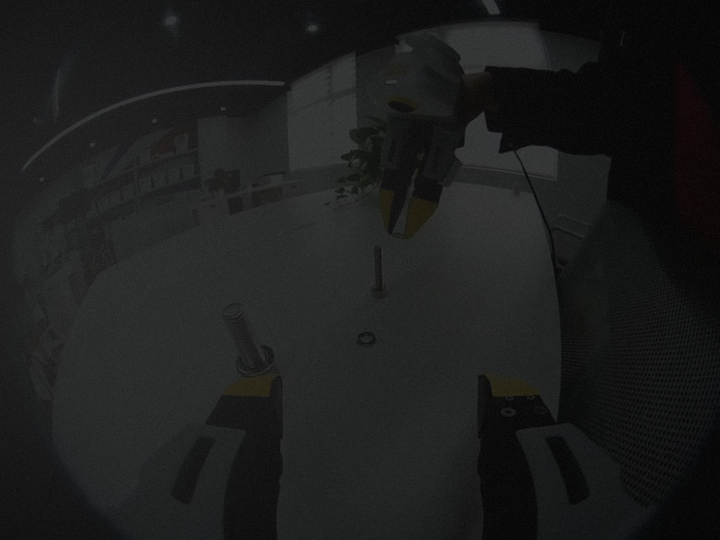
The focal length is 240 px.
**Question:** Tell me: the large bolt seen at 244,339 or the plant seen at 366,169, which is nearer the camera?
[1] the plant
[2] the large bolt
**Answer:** [2]

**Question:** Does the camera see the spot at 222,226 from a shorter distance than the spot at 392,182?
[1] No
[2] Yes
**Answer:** [1]

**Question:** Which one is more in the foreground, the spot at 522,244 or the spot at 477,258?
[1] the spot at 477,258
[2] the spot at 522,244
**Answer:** [1]

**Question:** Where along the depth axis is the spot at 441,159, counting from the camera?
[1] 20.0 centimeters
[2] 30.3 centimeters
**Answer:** [1]

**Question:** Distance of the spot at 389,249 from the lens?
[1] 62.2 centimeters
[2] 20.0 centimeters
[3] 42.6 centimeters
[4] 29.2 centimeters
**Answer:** [3]

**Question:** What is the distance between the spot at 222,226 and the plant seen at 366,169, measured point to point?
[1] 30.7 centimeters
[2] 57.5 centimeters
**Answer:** [2]

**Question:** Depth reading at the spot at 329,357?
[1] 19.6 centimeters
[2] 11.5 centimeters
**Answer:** [1]

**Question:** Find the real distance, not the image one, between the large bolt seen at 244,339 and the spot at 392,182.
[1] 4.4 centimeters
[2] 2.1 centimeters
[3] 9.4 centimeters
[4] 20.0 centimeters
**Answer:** [4]

